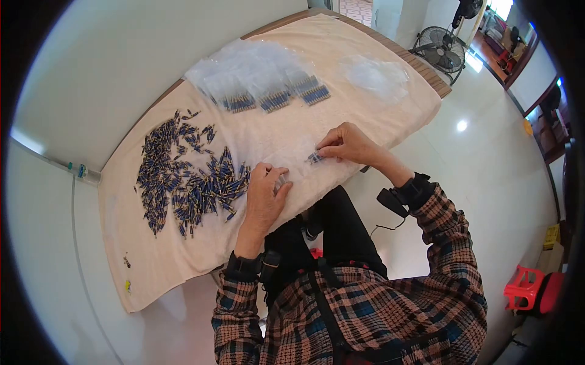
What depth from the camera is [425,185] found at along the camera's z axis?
0.892ft

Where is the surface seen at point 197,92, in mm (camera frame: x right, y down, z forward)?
(-314, -309, 502)

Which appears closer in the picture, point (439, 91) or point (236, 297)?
point (236, 297)

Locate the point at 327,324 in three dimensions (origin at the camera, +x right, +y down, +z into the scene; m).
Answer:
(0.047, 0.188, 0.199)

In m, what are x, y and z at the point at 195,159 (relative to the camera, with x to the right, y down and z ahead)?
(-0.257, -0.069, 0.444)

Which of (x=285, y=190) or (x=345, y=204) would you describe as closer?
(x=285, y=190)

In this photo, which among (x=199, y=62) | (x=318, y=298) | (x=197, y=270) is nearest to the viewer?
(x=318, y=298)

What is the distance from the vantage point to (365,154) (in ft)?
0.97

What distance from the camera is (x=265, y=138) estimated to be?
1.373 ft

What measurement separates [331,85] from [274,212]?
1.125 ft

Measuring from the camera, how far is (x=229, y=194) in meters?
0.39

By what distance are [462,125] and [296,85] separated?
2.05m

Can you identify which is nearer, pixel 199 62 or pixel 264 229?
pixel 264 229

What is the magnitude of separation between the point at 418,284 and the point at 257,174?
35.3 cm

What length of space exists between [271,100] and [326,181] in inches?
9.39

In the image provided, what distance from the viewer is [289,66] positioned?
40.7 cm

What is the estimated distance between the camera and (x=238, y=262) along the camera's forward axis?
0.31 meters

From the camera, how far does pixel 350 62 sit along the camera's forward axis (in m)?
0.43

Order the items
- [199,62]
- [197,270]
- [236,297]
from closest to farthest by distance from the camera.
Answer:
[236,297] < [197,270] < [199,62]

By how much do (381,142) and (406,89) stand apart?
0.19 m

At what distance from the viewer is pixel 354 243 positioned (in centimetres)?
59.4

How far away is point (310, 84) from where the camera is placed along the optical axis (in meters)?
0.42

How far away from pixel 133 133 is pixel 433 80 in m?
1.12
